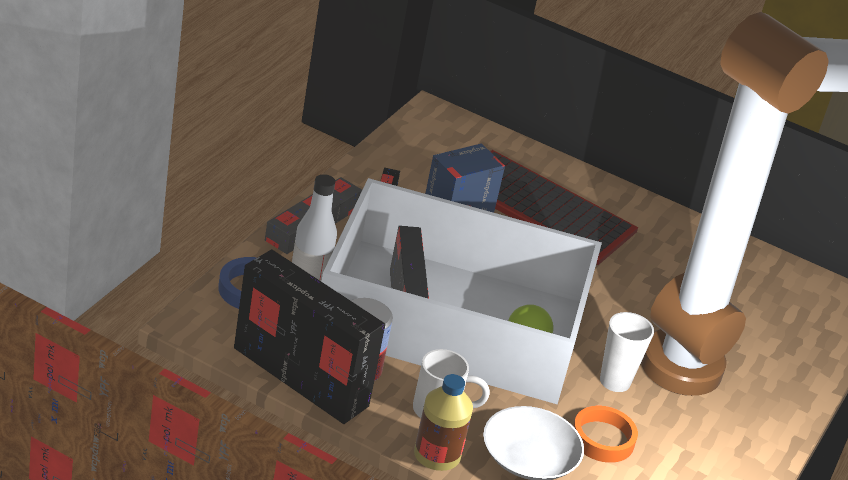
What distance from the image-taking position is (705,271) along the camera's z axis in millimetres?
2615

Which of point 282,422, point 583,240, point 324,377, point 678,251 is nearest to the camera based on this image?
point 324,377

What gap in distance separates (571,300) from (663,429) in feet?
0.982

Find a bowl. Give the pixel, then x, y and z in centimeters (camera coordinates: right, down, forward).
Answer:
(533,443), at (15.7, 29.2, 258.2)

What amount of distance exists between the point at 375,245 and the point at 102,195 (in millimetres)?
1005

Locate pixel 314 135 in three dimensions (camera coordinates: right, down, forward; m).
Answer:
(-0.276, -0.263, 4.531)

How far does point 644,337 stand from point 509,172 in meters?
0.517

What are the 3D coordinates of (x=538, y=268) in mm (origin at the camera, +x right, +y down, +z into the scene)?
(181, 45, 2845)

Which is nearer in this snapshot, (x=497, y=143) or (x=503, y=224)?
(x=503, y=224)

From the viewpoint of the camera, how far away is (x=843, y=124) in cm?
444.7

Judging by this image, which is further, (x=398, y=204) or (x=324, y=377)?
(x=398, y=204)

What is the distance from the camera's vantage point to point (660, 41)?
5.201 meters

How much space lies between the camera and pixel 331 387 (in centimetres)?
253.7

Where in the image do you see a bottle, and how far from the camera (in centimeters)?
[444,425], 246.1 centimeters

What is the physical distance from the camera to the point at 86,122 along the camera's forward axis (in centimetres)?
352.0

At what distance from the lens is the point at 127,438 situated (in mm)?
2235

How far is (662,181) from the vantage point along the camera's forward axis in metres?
3.129

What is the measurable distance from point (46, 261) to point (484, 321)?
1416mm

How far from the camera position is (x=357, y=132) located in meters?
4.487
